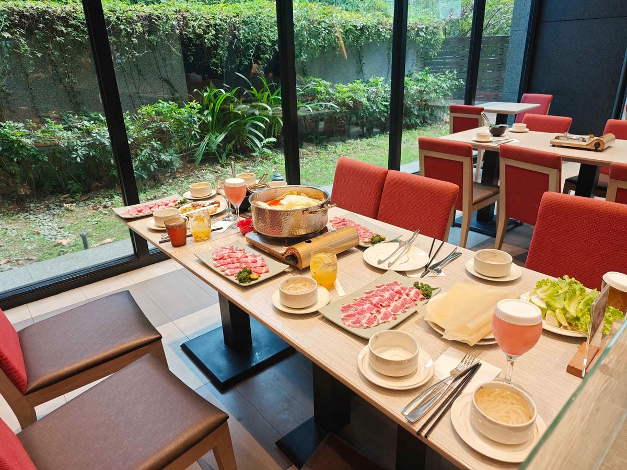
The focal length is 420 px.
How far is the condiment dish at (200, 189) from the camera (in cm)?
200.5
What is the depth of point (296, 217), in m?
1.39
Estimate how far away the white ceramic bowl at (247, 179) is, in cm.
214.8
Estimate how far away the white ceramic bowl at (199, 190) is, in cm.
200.5
